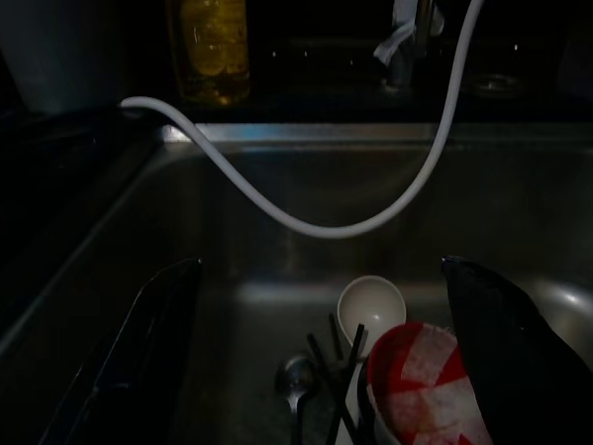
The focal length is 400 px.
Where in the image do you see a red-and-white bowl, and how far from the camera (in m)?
[424,390], 0.389 m

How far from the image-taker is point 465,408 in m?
0.372

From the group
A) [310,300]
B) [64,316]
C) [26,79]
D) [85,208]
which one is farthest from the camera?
[310,300]

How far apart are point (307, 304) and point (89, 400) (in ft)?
1.356

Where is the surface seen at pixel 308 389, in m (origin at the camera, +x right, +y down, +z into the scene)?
(0.011, 0.162, 0.393)

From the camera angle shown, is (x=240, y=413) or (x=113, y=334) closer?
(x=113, y=334)

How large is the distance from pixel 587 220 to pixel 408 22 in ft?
0.901

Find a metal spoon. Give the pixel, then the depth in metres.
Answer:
(298, 376), 0.403 metres

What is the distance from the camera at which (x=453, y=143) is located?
404mm

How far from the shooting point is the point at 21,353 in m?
0.193

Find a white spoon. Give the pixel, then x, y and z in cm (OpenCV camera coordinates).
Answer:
(372, 303), at (8.7, 9.3, 46.4)

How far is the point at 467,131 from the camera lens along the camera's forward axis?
40.8 centimetres

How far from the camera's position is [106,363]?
6.5 cm

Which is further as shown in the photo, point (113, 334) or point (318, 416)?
point (318, 416)

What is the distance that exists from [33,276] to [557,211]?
472 millimetres

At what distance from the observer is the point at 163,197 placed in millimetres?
361

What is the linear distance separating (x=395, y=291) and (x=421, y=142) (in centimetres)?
16.6

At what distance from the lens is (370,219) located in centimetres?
40.5

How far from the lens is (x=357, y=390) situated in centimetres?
36.4

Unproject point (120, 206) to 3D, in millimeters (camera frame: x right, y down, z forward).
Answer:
(-136, -12, 305)
